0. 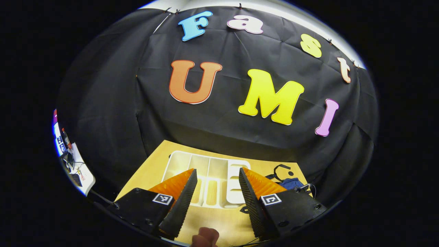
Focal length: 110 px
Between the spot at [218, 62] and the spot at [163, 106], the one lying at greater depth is the spot at [163, 106].
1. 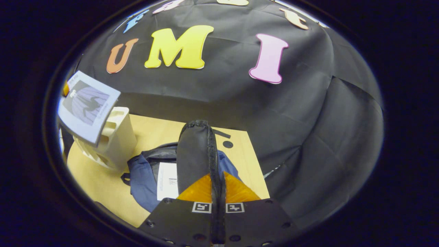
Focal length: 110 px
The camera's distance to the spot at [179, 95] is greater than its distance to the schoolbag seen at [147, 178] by 233 millimeters.
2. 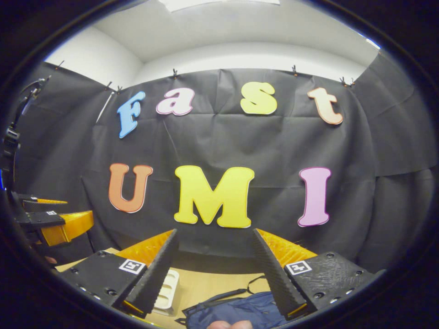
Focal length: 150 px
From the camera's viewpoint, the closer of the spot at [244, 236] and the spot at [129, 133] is the spot at [244, 236].
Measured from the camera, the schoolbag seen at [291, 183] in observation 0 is 417 millimeters away.
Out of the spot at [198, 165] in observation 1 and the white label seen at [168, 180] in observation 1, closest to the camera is the spot at [198, 165] in observation 1.
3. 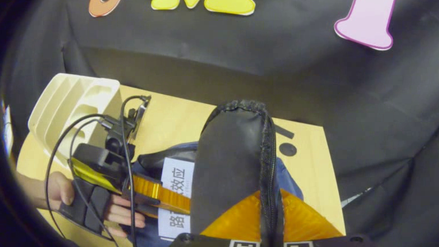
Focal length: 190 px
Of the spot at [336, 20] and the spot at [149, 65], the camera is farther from the spot at [149, 65].
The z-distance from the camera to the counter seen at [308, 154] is 514 millimeters.
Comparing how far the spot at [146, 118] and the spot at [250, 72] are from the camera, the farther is the spot at [146, 118].
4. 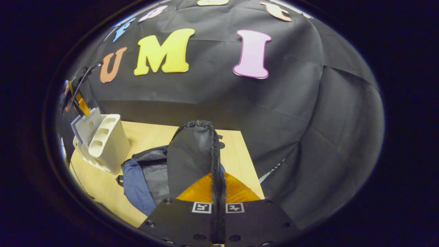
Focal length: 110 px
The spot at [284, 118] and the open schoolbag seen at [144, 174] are 735 millimeters apart.
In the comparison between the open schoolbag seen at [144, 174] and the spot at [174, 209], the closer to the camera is the spot at [174, 209].
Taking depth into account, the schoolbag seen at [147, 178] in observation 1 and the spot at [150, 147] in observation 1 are 208 millimeters apart.
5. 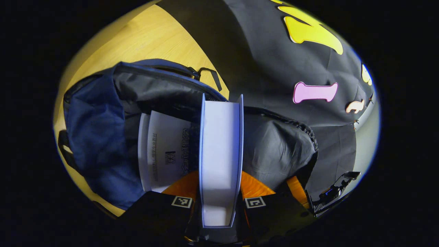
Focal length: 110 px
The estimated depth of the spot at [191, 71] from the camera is 263 millimeters.
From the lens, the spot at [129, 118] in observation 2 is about 768 millimeters away.
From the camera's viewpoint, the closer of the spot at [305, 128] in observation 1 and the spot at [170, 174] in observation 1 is the spot at [170, 174] in observation 1.
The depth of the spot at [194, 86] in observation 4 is 492 millimeters.
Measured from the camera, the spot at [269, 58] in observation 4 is 371 millimeters away.
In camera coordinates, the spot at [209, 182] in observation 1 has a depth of 112 millimeters.
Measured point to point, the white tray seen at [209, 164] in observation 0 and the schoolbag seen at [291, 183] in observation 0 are 477 millimeters apart.
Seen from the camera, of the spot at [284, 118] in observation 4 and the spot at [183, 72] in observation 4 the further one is the spot at [284, 118] in observation 4.
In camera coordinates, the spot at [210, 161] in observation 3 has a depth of 161 millimeters.
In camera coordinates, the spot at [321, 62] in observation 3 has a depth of 424 millimeters.
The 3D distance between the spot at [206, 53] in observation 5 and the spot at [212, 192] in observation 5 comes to 481 millimeters.
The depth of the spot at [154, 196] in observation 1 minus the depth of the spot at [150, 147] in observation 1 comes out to -207 millimeters.
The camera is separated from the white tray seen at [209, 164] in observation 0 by 414 millimeters.
